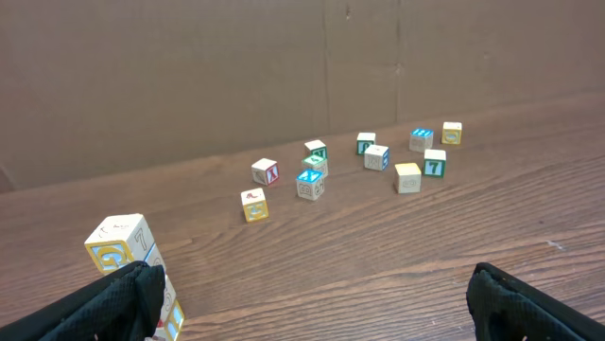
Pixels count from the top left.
What camera-frame translation would place the butterfly cube at x=309, y=179 exactly where the yellow cube at x=252, y=197 is (left/right, up/down, forward/back)? [cm] 7.6 cm left, 2.3 cm down, 2.5 cm back
Is the butterfly cube at x=309, y=179 thinner than 6 cm in width? Yes or no? yes
Is the yellow cube at x=252, y=197 narrow enough to grasp if the fingers open to 5.5 cm? Yes or no? yes
